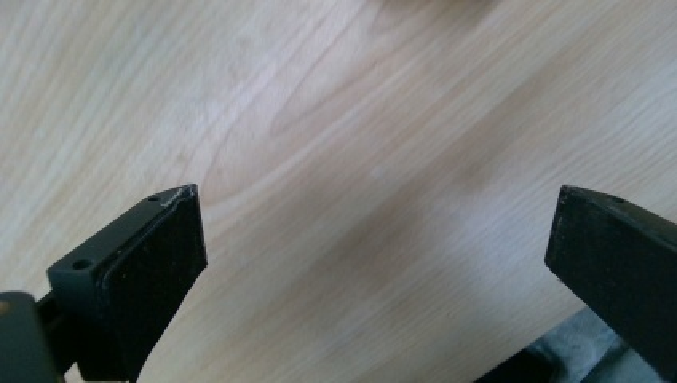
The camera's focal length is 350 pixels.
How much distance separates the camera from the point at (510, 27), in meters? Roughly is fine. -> The point at (510, 27) sits about 0.11 m away.
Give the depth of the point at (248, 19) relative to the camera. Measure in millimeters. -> Somewhere near 120 mm.
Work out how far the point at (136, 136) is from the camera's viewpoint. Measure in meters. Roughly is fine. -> Roughly 0.13 m from the viewpoint.
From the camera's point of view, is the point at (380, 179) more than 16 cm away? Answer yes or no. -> No
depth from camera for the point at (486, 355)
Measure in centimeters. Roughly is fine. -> 14 cm from the camera.
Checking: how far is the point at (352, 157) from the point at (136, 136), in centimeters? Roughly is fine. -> Somewhere around 8 cm.
